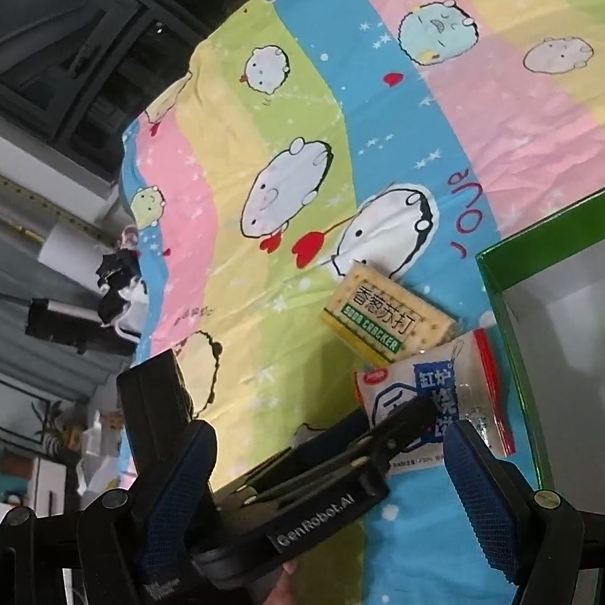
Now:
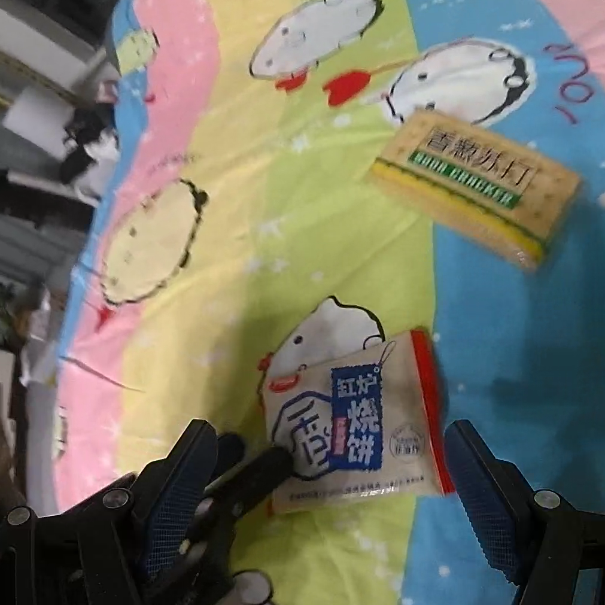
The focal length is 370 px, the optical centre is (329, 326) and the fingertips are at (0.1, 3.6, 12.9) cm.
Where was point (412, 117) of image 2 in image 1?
[350, 272]
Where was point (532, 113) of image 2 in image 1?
[433, 255]
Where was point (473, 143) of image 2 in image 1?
[382, 297]
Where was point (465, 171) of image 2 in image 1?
[372, 322]
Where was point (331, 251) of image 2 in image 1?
[305, 389]
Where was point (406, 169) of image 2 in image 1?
[339, 318]
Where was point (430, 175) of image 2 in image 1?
[353, 324]
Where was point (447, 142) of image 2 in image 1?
[366, 297]
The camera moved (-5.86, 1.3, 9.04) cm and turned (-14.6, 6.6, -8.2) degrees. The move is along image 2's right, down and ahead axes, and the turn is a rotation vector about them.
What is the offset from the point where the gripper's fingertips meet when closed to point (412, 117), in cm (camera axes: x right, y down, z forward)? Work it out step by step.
In image 1: (350, 272)
Lens distortion: too large to triangulate
Depth by eye: about 18.1 cm
Right of the camera: about 4.7 cm
Down from the camera: about -11.8 cm
From the fingertips = (right, down, depth) - fingertips = (4.7, -11.8, 18.1) - (0.1, 3.6, 12.9) = (4.6, -15.4, 5.2) cm
Between the fingers? no
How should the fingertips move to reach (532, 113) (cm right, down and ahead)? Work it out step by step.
In image 1: (433, 255)
Lens distortion: too large to triangulate
Depth by eye: about 16.6 cm
Right of the camera: about 11.9 cm
Down from the camera: about -12.5 cm
From the fingertips = (right, down, depth) - fingertips = (11.9, -12.5, 16.6) - (0.1, 3.6, 12.9) = (11.8, -16.1, 3.7) cm
Between the fingers? no
